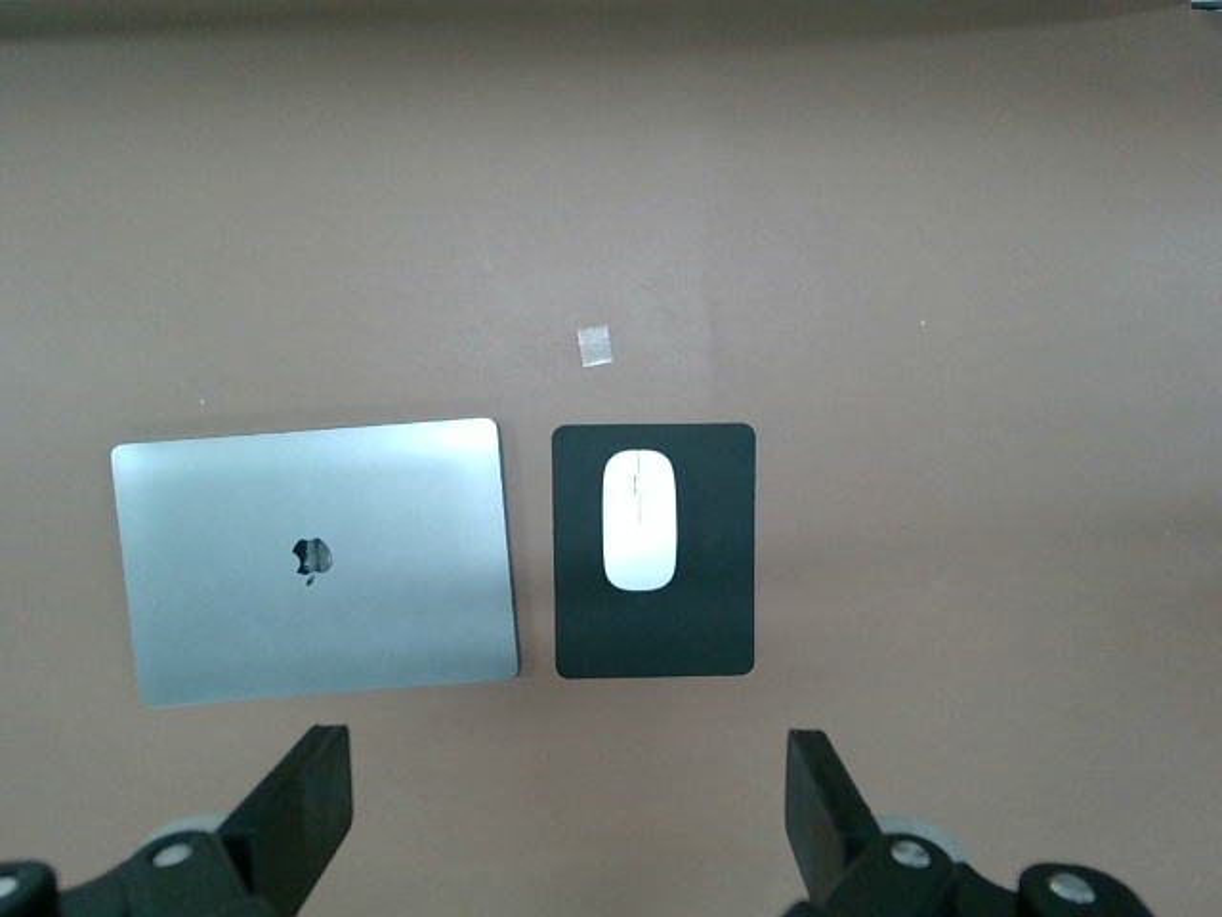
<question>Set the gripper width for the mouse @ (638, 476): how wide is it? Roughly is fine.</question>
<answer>Approximately 6 centimetres.</answer>
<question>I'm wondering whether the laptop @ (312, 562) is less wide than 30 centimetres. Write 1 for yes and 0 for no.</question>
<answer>1</answer>
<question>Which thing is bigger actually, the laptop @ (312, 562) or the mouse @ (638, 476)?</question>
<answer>I'd go with the laptop.</answer>
